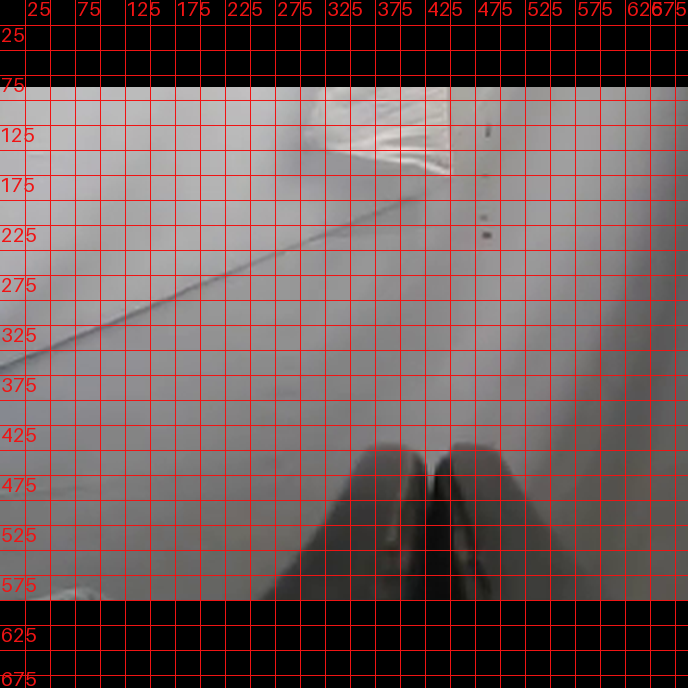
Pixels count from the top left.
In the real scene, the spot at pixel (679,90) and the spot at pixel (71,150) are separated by 2.1 feet, point to point.
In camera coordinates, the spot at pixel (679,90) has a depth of 4.2 feet.
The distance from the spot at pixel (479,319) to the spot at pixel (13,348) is 1.7 feet.
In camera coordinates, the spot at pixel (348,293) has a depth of 4.3 feet.
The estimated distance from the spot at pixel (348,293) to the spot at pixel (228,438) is 0.7 feet.
